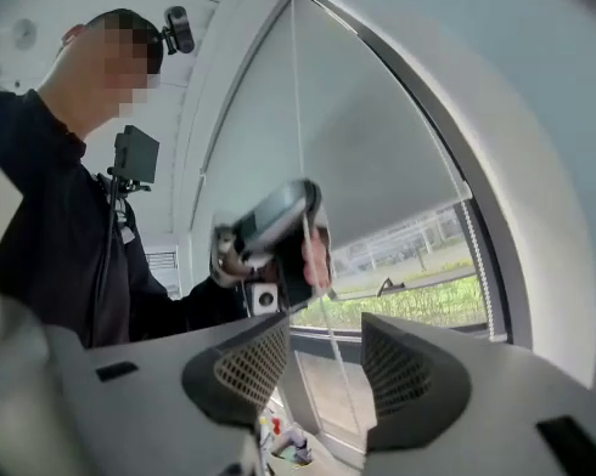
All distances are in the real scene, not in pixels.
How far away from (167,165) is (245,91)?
1638 mm

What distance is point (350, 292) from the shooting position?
2.819ft

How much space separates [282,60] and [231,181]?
2.113ft

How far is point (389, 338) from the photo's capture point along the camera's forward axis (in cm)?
7.2

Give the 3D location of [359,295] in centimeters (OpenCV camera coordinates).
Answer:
(28.4, 27.7, 81.9)

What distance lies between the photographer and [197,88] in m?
1.027

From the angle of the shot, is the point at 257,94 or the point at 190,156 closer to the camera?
the point at 257,94

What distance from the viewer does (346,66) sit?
322 mm

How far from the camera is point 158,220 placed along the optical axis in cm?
301.1

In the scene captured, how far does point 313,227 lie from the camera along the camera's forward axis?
6.78 inches

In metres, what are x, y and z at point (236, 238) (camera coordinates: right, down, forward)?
(-0.063, 0.001, 0.187)

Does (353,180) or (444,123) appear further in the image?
(353,180)

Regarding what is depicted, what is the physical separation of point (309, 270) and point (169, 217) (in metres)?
3.711

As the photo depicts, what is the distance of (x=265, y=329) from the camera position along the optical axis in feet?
0.286

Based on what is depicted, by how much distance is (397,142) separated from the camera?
0.257 metres

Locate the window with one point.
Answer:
(421,272)

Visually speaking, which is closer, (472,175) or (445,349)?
(445,349)

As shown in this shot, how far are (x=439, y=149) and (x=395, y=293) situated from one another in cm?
64.1
